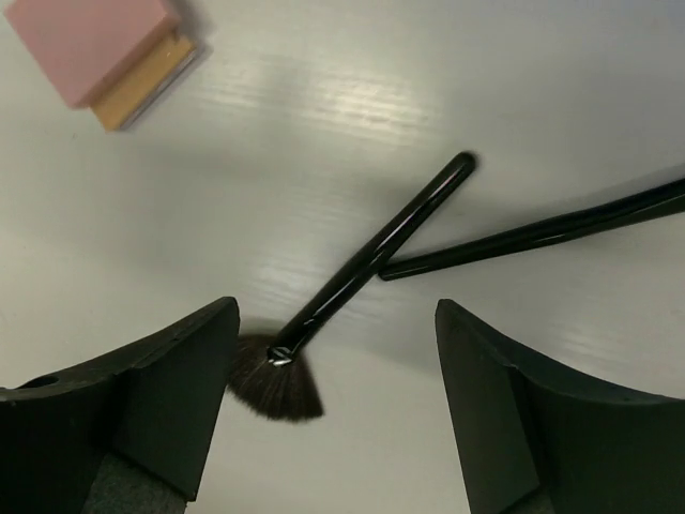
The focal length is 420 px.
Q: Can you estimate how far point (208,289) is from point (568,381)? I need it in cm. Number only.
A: 20.7
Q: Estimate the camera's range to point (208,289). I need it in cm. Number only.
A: 24.4
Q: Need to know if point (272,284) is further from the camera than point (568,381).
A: Yes
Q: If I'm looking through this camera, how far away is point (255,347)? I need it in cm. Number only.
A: 23.4
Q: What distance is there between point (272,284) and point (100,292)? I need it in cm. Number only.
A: 12.0
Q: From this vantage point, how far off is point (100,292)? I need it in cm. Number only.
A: 26.4
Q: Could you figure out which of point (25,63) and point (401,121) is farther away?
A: point (25,63)
